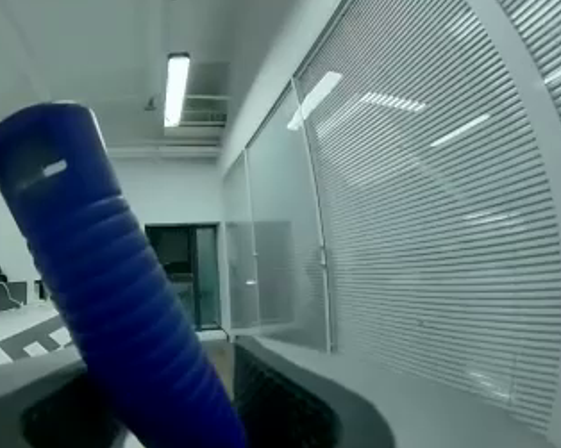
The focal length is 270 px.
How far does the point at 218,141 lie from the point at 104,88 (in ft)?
6.653

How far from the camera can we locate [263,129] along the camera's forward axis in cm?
289.0

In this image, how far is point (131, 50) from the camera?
2.601 metres

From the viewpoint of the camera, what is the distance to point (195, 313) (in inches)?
170.92

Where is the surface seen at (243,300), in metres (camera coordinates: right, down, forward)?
(-0.428, 0.974, 3.381)

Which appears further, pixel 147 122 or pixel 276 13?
pixel 147 122

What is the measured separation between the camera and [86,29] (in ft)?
6.752

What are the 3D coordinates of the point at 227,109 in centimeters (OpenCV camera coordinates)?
(-73.1, -176.4, 390.9)

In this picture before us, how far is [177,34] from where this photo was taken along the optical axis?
262.3 centimetres

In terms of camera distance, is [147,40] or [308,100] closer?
[308,100]

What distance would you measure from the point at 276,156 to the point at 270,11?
1638 mm

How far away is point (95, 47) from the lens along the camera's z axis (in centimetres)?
234.0

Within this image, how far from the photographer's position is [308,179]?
2082 mm

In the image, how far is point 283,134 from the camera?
2.472m

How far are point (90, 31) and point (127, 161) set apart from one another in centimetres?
215.8

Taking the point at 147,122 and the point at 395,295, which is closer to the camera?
the point at 395,295

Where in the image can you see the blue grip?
(131, 304)

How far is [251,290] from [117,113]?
3.496 meters
